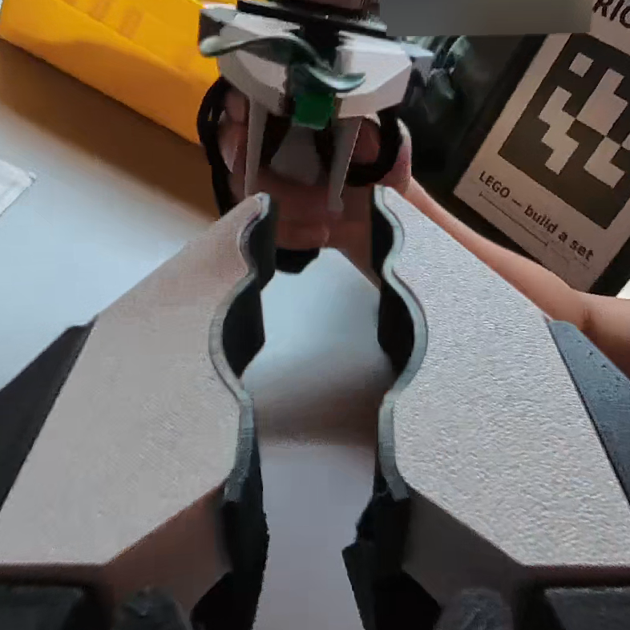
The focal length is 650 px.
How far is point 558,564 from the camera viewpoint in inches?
2.59

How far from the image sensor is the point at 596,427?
7.9 centimetres

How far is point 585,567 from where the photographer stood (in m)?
0.065

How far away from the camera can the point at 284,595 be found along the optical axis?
0.820 ft

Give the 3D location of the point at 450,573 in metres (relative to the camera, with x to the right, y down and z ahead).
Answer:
(0.015, 0.027, 0.072)

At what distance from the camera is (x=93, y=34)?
47.9 cm

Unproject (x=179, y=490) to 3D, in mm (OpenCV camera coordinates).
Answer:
(-14, 19, 74)

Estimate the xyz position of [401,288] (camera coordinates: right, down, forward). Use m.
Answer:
(0.014, -0.005, 0.102)

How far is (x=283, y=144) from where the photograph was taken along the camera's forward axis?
260mm

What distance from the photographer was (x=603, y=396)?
0.272 ft

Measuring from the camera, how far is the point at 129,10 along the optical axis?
0.468 meters

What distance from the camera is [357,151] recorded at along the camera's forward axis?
0.267 m
